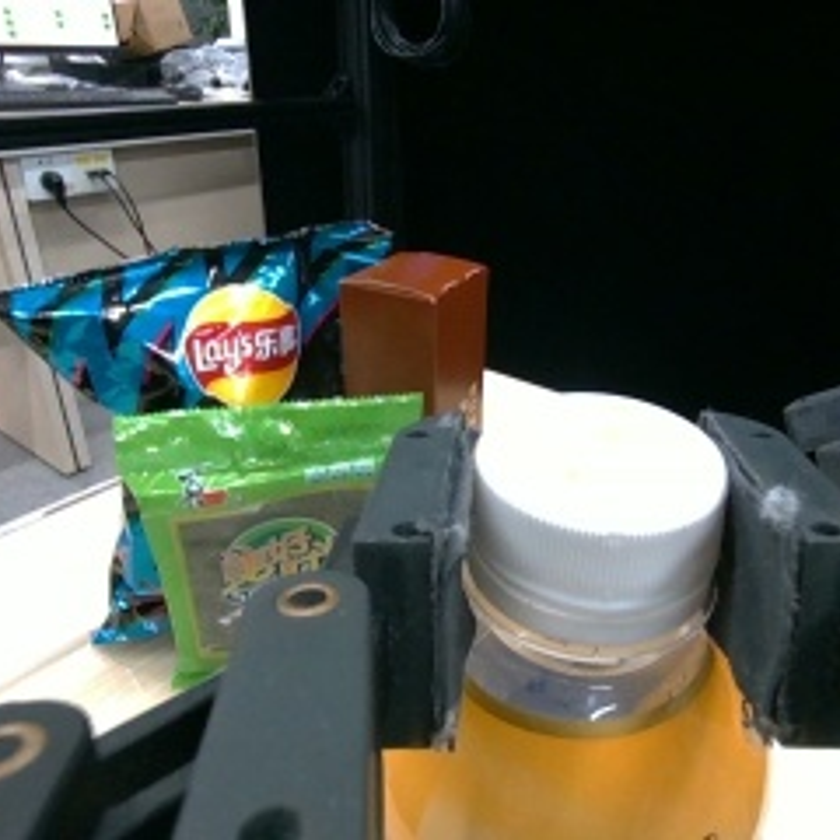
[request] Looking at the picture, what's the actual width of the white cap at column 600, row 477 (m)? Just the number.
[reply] 0.028
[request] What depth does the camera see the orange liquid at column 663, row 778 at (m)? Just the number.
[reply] 0.087
